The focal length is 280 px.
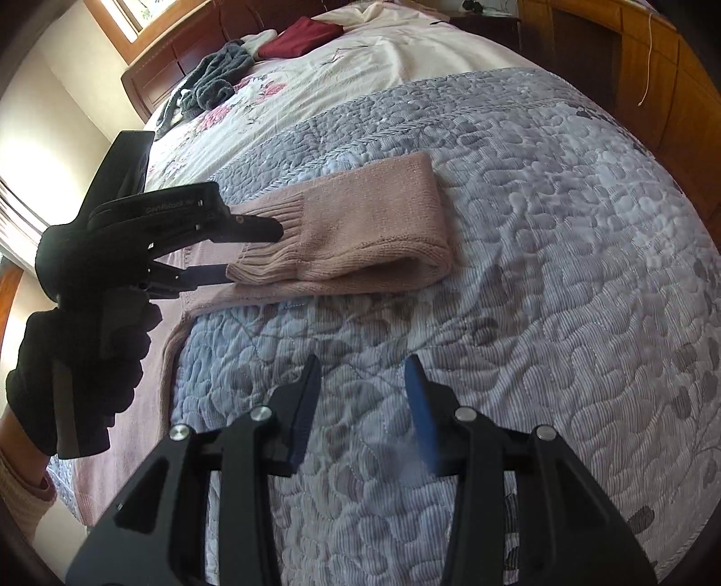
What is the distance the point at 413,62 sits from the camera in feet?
1.275

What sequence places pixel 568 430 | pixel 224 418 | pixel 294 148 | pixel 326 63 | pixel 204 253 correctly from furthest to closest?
pixel 326 63 → pixel 294 148 → pixel 204 253 → pixel 224 418 → pixel 568 430

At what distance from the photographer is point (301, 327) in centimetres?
19.9

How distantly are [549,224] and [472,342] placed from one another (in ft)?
0.370

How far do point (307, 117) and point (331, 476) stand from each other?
0.482 meters

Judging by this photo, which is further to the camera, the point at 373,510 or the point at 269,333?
the point at 269,333

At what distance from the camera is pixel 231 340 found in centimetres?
21.6

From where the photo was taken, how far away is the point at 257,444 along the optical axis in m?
0.066

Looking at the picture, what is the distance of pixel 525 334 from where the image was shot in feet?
0.469

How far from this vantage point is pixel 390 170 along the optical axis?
0.213 metres

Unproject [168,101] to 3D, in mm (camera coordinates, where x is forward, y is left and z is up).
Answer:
(810, 917, 923)

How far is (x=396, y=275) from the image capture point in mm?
181

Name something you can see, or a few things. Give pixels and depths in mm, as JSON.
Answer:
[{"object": "grey quilt", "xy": [541, 253], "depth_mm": 161}, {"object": "sleeve", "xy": [361, 226], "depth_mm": 193}]

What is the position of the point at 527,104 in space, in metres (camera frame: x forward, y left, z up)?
(0.229, -0.201, 0.232)

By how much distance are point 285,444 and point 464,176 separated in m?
0.229

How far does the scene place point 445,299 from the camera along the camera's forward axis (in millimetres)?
170

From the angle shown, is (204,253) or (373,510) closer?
(373,510)

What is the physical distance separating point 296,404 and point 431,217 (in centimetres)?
14.1
